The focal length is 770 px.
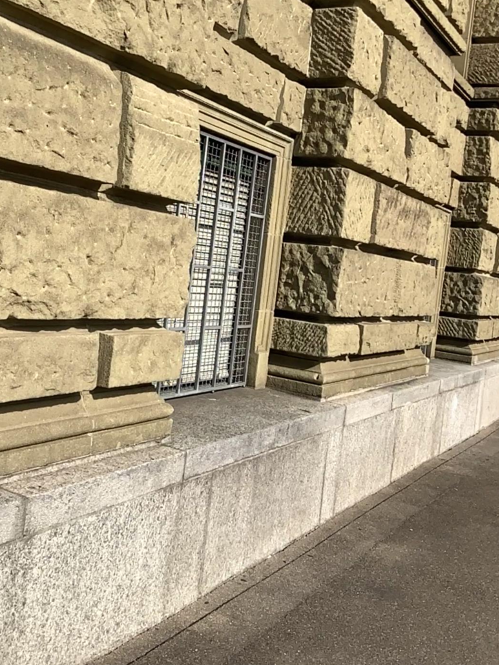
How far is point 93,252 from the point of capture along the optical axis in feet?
9.29

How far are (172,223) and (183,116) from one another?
1.53 ft

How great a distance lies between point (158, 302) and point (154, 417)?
20.7 inches

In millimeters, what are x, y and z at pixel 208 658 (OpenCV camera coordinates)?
(-158, 1255, 3044)

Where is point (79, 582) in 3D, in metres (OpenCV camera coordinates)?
(-0.61, 0.90, 2.83)

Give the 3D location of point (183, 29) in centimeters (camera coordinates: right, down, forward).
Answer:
(-28, -129, 319)

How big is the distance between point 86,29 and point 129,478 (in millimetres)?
1683

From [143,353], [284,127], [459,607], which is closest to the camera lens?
[143,353]

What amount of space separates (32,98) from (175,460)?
5.22 feet

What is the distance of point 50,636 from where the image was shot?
8.92 feet

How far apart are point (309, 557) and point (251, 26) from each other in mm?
2950

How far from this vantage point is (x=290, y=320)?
497 cm

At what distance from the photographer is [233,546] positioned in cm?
390

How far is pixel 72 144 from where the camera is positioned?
8.67 feet

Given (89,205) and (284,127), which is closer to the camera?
(89,205)

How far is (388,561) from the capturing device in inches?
170

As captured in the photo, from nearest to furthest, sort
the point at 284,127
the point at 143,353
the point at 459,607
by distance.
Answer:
the point at 143,353 < the point at 459,607 < the point at 284,127

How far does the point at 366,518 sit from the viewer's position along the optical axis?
5.02 metres

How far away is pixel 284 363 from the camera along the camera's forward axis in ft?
16.4

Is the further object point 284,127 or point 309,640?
point 284,127

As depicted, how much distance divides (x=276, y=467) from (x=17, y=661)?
1914 millimetres

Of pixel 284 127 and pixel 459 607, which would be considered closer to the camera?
pixel 459 607

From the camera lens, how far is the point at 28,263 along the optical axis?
256cm
